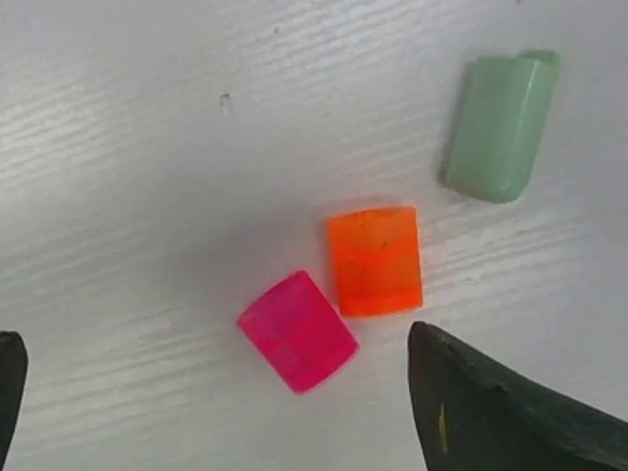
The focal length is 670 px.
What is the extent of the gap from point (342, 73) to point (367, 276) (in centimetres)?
6.2

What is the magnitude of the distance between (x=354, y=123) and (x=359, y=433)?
4.03 inches

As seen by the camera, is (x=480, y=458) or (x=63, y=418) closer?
(x=480, y=458)

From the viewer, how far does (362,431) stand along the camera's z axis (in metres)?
0.23

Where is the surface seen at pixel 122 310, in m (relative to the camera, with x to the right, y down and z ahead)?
(-0.062, 0.024, 0.208)

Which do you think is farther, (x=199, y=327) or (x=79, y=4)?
(x=199, y=327)

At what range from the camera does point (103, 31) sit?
0.19 meters

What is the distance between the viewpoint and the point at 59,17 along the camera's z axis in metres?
0.19

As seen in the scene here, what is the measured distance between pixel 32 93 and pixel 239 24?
6.6 cm

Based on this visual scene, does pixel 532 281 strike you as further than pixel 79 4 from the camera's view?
Yes

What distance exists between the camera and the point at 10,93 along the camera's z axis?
193 millimetres

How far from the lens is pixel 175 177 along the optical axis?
0.20m

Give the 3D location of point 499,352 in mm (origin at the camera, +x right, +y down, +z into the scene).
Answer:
(60, 39, 226)

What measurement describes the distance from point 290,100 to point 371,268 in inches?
2.22

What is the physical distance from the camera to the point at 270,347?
0.20 metres

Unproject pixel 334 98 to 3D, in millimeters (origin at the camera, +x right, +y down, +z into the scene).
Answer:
(6, -41, 205)

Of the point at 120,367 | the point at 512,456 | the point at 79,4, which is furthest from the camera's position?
the point at 120,367

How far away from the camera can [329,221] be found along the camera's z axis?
20.5 cm

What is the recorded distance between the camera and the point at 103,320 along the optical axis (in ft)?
0.68

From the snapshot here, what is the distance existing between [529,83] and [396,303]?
72 mm

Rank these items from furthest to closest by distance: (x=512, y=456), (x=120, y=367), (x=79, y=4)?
(x=120, y=367) → (x=79, y=4) → (x=512, y=456)

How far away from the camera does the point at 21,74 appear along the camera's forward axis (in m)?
0.19

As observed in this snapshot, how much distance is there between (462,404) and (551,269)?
0.391 ft
